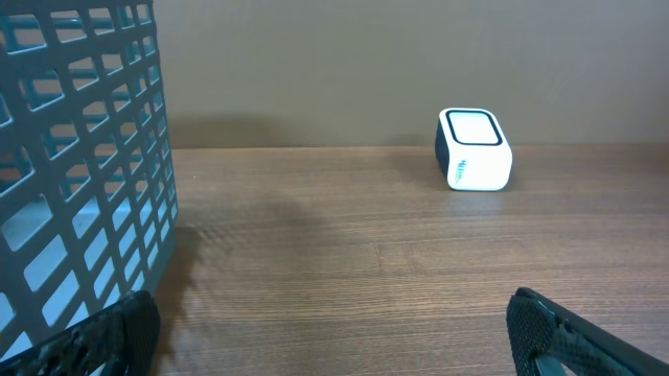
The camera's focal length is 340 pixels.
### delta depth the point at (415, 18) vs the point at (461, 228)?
11.7 centimeters

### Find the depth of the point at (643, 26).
56.1 centimeters

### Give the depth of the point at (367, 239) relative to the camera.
39.8 centimeters

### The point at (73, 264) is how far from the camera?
17.1 centimeters

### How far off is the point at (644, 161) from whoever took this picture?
59.8 centimeters

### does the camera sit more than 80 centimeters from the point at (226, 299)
no

